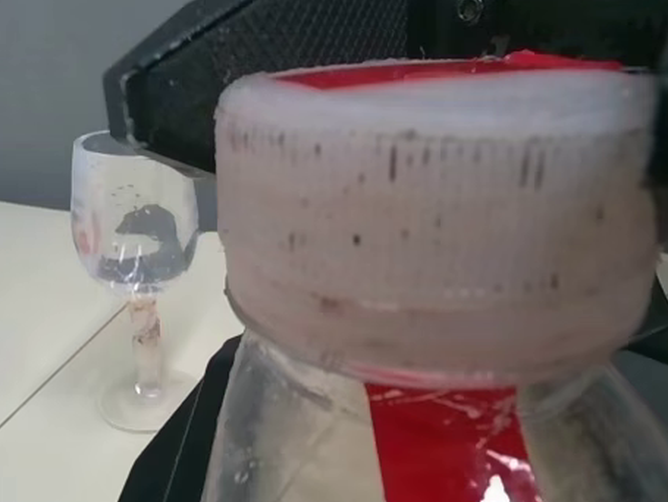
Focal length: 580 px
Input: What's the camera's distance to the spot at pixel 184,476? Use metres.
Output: 0.064 m
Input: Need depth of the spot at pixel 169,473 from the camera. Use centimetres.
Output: 6.4 cm
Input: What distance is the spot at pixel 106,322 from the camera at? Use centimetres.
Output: 47.1 cm
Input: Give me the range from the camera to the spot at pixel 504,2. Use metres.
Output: 0.102 m
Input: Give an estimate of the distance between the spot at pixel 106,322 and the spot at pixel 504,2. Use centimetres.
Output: 43.8 cm
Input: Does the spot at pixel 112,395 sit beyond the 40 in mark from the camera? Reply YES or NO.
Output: NO
